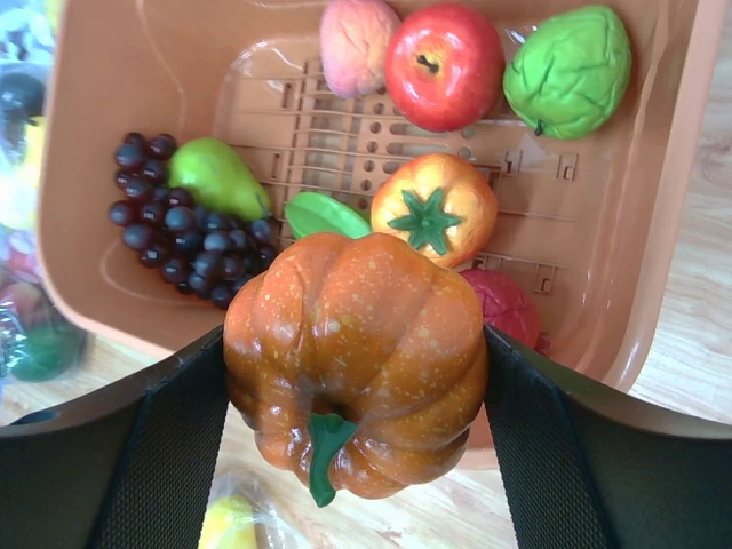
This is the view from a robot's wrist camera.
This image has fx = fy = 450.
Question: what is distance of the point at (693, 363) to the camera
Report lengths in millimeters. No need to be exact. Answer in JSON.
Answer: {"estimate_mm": 283}

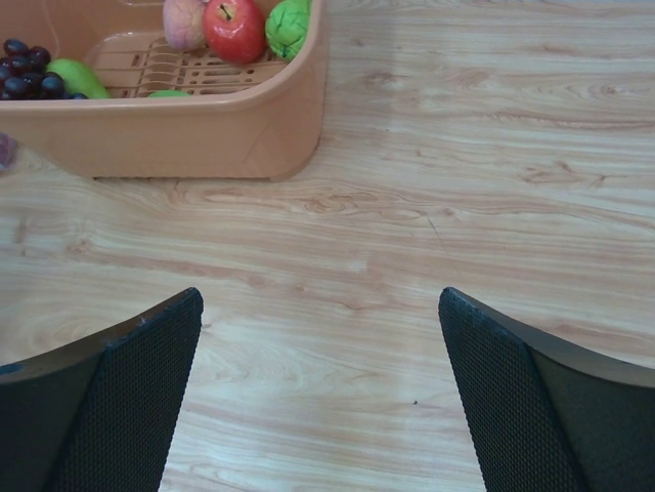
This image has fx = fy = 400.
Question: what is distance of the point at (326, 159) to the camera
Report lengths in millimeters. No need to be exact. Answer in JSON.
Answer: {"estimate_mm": 476}

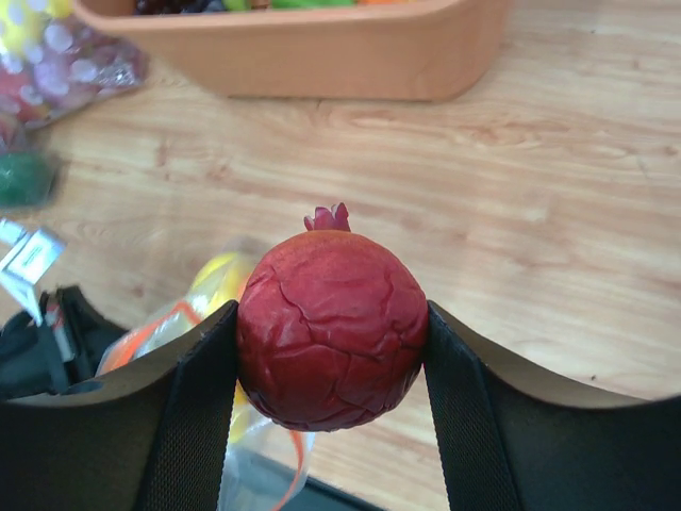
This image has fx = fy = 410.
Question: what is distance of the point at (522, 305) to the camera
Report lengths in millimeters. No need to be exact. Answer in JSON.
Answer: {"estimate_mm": 360}

